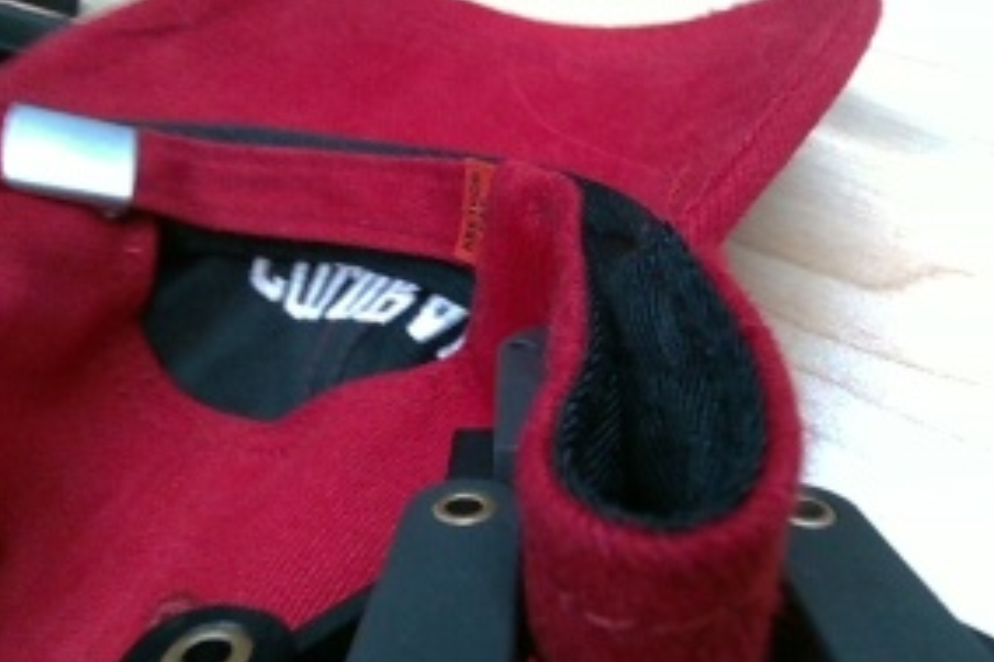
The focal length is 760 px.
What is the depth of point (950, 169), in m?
0.162
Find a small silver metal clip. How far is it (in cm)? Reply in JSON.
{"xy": [68, 155], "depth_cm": 15.6}
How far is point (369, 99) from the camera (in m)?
0.204
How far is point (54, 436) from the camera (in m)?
0.161
